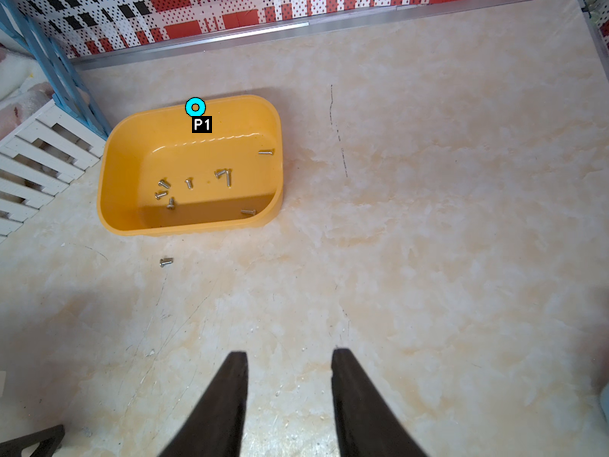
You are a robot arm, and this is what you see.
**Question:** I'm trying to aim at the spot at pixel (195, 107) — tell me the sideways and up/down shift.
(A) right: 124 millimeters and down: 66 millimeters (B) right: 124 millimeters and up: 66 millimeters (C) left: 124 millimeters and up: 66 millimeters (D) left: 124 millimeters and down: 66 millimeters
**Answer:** (C) left: 124 millimeters and up: 66 millimeters

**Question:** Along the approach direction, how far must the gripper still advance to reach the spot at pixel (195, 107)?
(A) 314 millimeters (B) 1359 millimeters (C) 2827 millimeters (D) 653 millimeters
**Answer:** (A) 314 millimeters

